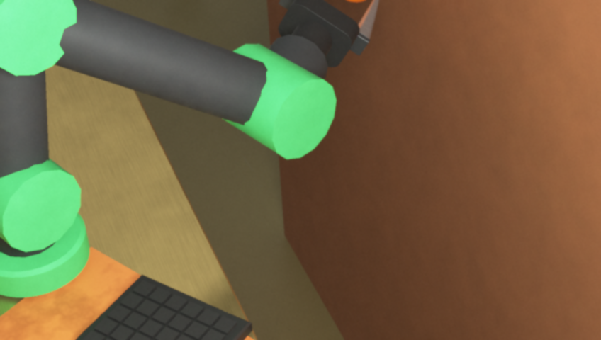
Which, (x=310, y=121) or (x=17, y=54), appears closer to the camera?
(x=17, y=54)

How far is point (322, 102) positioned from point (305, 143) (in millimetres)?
45

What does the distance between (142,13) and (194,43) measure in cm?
202.6

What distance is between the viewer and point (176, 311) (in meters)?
1.083

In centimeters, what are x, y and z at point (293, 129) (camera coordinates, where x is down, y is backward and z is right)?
(-4.0, -112.5, -0.7)

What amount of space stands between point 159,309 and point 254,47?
0.281 m

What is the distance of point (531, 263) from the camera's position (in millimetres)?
1275

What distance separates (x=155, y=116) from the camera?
8.855 feet

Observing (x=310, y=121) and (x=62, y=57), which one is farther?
(x=310, y=121)

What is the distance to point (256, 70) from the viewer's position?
1.116 metres

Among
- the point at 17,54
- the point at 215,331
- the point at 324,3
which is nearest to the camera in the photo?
the point at 17,54

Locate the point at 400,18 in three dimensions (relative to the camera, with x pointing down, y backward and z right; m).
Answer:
(-0.189, -1.446, 0.126)

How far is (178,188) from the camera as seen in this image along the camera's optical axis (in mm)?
1247

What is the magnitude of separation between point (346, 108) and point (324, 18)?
21.02 inches

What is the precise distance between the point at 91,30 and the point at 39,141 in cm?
11.9

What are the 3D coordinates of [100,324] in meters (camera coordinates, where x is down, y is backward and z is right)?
(0.144, -1.071, -0.185)

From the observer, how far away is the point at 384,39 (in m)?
1.519

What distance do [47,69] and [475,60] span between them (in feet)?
1.758

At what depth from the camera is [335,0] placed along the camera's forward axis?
5.458 feet

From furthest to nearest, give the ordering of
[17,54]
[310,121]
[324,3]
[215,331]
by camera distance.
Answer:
[324,3] > [310,121] > [215,331] > [17,54]

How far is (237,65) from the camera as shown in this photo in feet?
3.621

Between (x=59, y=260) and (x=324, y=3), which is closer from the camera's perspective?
(x=59, y=260)

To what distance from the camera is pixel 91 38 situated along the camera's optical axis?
102.0 centimetres
